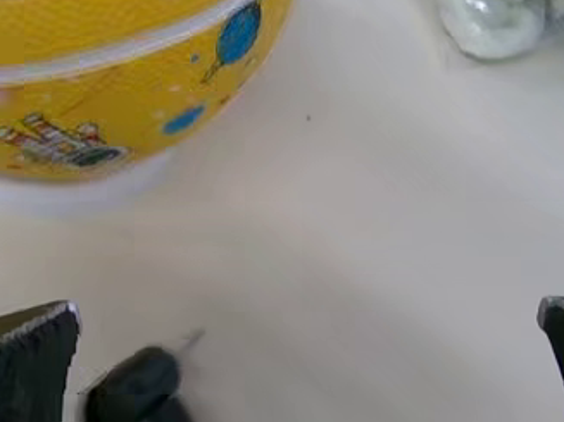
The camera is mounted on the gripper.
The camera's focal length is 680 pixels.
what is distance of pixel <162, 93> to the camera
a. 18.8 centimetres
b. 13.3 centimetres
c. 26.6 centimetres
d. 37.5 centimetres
a
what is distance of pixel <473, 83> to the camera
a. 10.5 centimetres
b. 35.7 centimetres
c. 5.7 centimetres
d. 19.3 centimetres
b
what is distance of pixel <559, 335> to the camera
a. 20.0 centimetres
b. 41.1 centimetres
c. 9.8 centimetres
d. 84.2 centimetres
c
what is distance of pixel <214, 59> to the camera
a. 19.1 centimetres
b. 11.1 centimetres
a
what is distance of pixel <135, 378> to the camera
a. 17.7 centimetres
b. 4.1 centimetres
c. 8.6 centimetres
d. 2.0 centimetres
a
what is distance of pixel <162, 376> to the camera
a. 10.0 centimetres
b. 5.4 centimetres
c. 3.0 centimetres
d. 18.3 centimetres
d
